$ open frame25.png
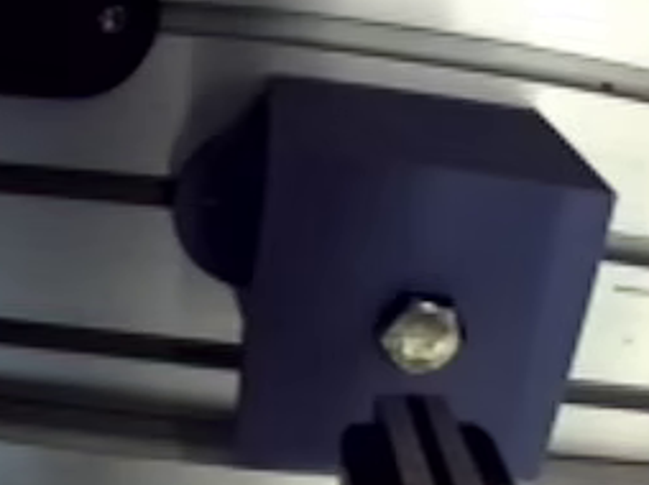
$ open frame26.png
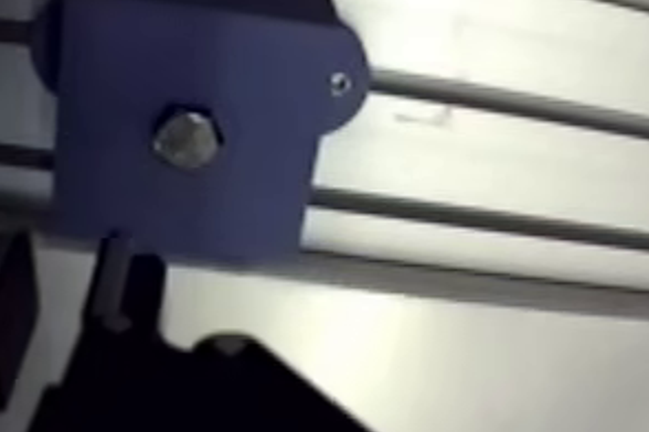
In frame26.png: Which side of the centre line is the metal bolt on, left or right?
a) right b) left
b
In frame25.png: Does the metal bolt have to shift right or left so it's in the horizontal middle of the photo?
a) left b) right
a
